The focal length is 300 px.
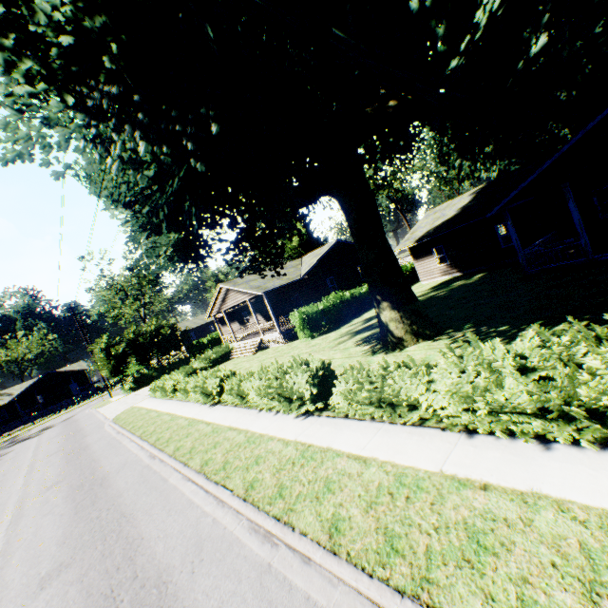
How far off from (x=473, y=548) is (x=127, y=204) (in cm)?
1469

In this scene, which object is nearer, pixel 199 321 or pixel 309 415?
pixel 309 415

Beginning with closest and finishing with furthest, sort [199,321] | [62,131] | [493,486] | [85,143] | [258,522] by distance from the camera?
[493,486] < [258,522] < [85,143] < [62,131] < [199,321]

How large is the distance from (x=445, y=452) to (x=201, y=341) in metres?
39.8

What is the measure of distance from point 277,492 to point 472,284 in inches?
670

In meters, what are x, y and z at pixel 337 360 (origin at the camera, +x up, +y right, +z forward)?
(-2.61, 1.55, 14.02)

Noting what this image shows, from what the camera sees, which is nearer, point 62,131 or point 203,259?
point 62,131

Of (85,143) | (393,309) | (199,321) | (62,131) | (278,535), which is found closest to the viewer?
(278,535)

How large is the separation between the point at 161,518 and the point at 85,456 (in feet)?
37.5

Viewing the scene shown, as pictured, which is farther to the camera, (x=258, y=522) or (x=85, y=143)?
(x=85, y=143)

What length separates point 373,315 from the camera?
21.2 meters

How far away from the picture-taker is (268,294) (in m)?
32.0

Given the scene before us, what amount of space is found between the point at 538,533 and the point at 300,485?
389 cm

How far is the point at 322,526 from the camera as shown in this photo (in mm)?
4848

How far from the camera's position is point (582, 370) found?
4809mm

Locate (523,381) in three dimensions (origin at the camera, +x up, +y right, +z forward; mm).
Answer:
(-1201, 3411, 4715)

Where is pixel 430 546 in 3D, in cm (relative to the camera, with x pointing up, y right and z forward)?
(-308, 161, 385)

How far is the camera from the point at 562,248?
696 inches

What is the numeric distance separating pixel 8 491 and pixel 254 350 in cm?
1558

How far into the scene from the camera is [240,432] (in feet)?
32.6

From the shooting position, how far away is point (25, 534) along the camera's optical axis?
918 centimetres

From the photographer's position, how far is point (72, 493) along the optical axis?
10.9 metres

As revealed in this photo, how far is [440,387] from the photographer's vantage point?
627 cm
